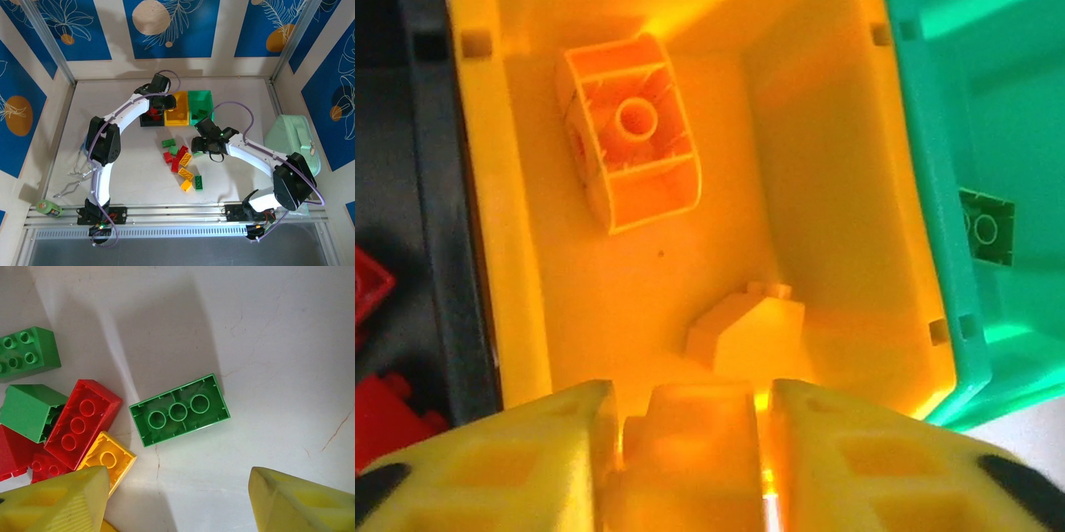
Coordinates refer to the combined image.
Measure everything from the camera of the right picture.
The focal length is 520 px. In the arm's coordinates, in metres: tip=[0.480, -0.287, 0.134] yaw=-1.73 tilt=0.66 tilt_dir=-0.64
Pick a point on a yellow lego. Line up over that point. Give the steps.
Yellow lego: at (690, 430)
Going straight down, the gripper lands at: (692, 406)
Error right in the picture ≈ -0.005 m
Error up in the picture ≈ -0.001 m
Picture right, in the arm's axes = (cos(yaw), sin(yaw)) = (cos(-1.73), sin(-1.73)) = (-0.159, -0.987)
Picture up, in the arm's axes = (-sin(yaw), cos(yaw)) = (0.987, -0.159)
Move = error right · picture right + error up · picture up = -0.005 · (-0.159, -0.987) + (-0.001) · (0.987, -0.159) = (0.000, 0.005) m
New position = tip + move = (0.480, -0.287) + (0.000, 0.005) = (0.480, -0.282) m
Length of the move = √(0.000² + 0.005²) = 0.005 m
Lined up before moving (within 0.02 m)? 0.005 < 0.02, so yes
